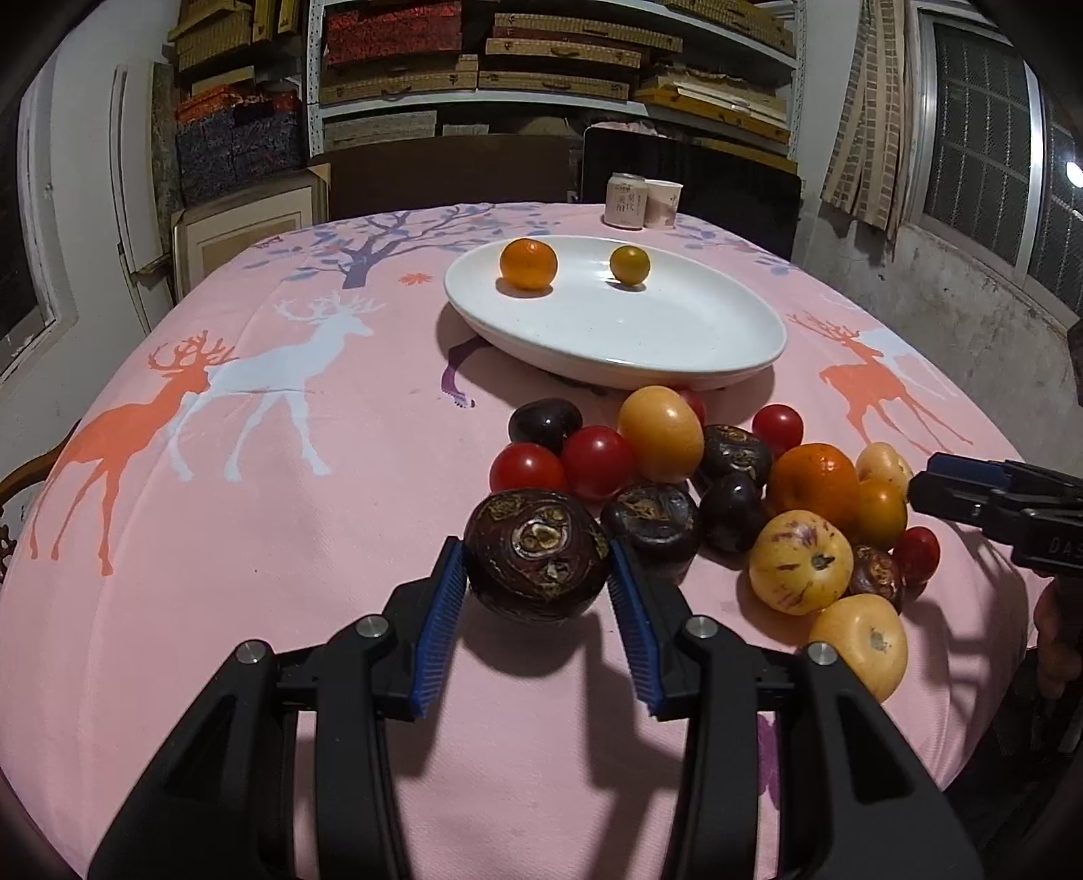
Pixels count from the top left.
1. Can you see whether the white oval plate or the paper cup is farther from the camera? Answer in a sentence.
Checking the white oval plate against the paper cup, the farther from the camera turns out to be the paper cup.
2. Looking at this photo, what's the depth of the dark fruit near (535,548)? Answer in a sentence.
The dark fruit near (535,548) appears at a camera distance of 10.8 centimeters.
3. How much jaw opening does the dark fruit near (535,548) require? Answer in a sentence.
From the image, the width of the dark fruit near (535,548) is estimated at 3.9 centimeters.
